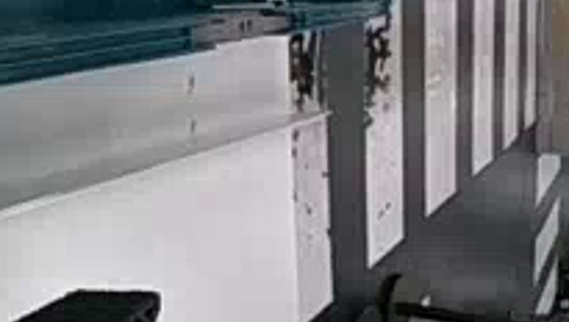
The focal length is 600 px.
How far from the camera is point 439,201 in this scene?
3.435 m

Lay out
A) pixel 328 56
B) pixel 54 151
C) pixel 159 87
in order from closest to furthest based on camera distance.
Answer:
1. pixel 54 151
2. pixel 159 87
3. pixel 328 56

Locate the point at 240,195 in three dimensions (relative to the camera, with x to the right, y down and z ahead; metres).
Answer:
(-0.036, 0.029, 0.538)

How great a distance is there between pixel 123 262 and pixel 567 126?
6.635 metres

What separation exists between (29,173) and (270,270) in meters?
0.271

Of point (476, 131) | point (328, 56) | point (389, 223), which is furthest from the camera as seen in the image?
point (476, 131)

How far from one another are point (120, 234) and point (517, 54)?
5.226 m

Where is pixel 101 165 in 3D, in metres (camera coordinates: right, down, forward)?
(-0.114, 0.002, 0.407)

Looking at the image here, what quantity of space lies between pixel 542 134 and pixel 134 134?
21.203ft

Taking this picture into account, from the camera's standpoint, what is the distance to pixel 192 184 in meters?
0.487

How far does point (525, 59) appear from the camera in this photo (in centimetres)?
542.9

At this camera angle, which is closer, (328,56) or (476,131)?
(328,56)

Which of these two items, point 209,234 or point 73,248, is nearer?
point 73,248

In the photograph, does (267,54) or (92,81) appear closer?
(92,81)

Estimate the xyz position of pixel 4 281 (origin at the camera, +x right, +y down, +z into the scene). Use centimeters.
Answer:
(-15.2, 6.6, 36.6)

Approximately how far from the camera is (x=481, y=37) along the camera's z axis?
398.8 centimetres

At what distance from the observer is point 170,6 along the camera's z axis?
44.1 cm

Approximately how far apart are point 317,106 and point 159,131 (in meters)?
1.714

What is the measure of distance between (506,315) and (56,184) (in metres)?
5.700

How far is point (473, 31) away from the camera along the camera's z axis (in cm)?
379.5

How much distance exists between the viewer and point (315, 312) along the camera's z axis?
2.261m

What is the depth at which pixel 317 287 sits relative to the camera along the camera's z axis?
2.258m

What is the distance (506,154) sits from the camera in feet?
16.062
